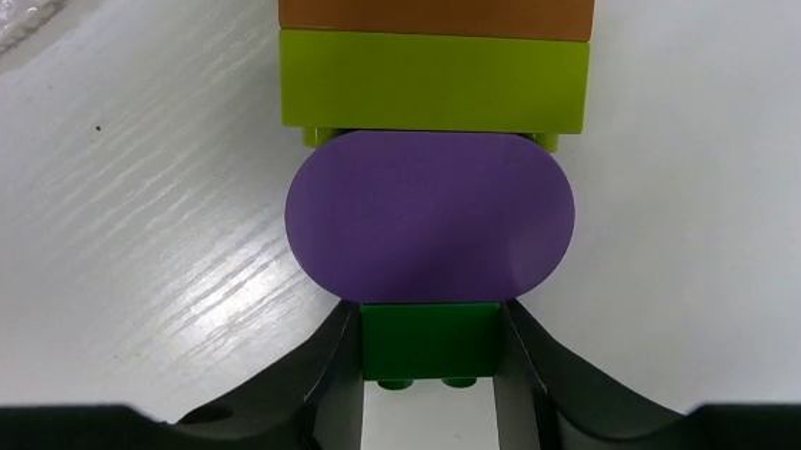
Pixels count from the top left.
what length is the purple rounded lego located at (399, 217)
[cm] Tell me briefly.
The longest measurement of the purple rounded lego located at (399, 217) is around 6.2 centimetres.

